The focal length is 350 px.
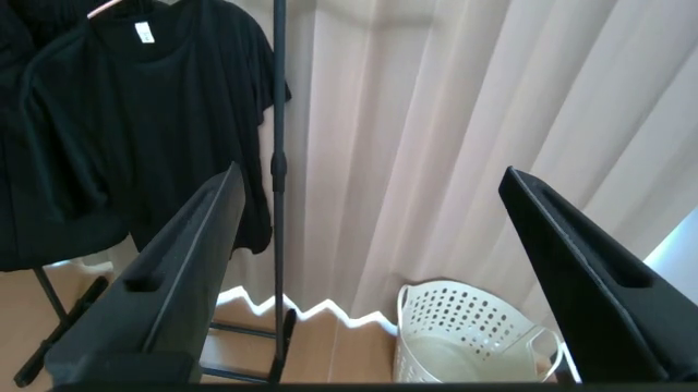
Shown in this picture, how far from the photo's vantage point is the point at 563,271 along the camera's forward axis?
97 millimetres
